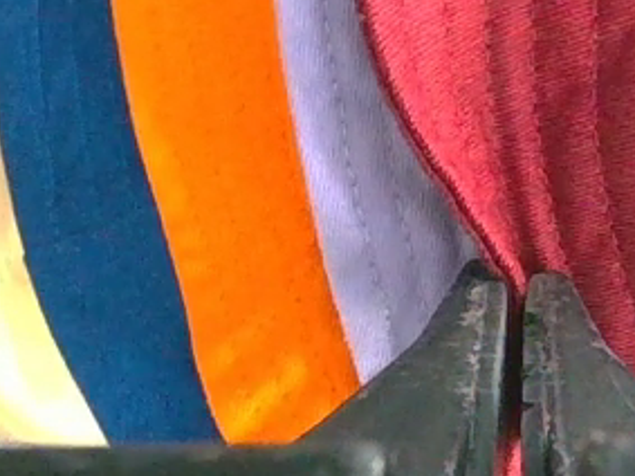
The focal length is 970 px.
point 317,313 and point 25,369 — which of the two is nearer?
point 317,313

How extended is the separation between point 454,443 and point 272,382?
76 millimetres

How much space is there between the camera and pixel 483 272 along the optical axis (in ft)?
0.438

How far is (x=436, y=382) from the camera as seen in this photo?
0.096m

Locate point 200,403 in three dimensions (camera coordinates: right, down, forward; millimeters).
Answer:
(-18, 27, 169)

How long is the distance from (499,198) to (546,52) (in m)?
0.021

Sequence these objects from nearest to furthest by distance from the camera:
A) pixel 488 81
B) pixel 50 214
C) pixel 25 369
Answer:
pixel 488 81 < pixel 50 214 < pixel 25 369

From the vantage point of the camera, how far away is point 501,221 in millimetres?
132

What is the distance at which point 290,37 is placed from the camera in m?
0.131

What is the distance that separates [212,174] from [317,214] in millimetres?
22

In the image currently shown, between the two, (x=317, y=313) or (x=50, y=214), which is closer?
(x=317, y=313)

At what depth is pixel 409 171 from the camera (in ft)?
0.441

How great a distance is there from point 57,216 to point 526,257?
0.083 metres

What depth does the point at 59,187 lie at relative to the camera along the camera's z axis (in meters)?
0.173

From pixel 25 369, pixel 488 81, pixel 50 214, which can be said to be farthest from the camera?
pixel 25 369

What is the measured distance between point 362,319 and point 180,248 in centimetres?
3.3

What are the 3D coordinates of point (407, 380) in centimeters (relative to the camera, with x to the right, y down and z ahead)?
(0.9, 1.4, 9.7)

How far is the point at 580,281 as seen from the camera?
0.440ft

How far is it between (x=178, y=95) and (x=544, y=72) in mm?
54

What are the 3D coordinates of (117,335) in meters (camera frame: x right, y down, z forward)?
(-0.032, 0.016, 0.174)

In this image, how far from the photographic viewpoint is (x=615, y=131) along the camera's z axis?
0.427ft

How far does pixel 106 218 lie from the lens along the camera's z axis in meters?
0.170
